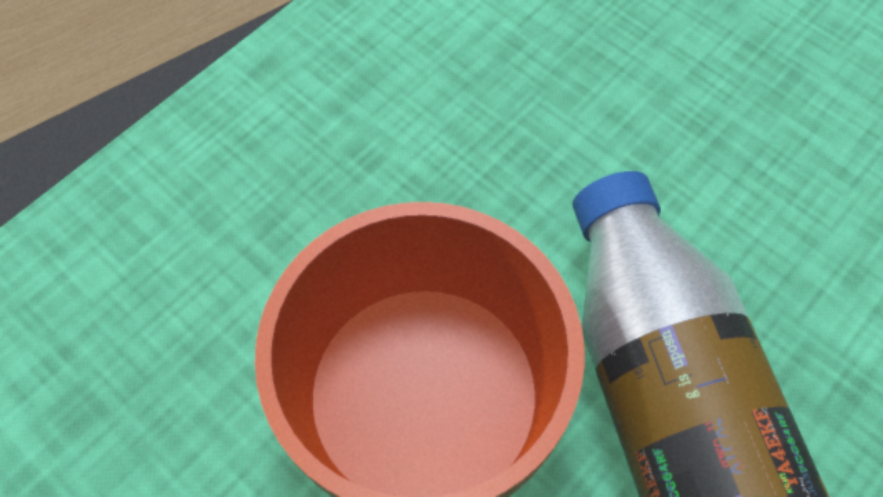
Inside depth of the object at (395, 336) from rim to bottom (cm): 5.1
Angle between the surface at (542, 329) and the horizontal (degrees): 84
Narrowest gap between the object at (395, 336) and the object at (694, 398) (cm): 0.8
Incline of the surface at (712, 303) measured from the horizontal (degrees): 20
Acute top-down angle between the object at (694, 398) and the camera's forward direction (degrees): 13
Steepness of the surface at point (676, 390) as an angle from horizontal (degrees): 27
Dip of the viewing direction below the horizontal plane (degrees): 63
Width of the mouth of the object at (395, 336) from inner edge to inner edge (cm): 9.2
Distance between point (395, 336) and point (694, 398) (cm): 11.3
